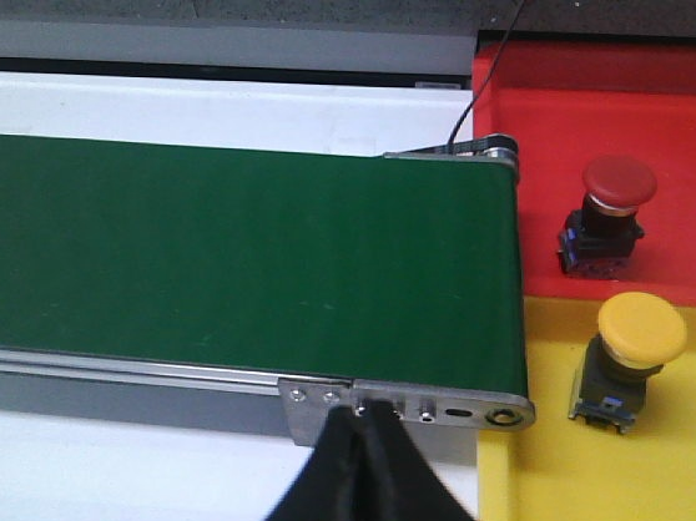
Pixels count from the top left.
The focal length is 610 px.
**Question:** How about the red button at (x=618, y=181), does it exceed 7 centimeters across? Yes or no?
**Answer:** no

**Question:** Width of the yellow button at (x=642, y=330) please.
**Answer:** 3.6 centimeters

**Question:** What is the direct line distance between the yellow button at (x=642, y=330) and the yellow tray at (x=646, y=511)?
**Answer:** 9.5 centimeters

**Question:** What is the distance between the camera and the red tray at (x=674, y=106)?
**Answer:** 48.8 centimeters

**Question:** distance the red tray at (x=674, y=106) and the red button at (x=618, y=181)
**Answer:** 20.9 centimeters

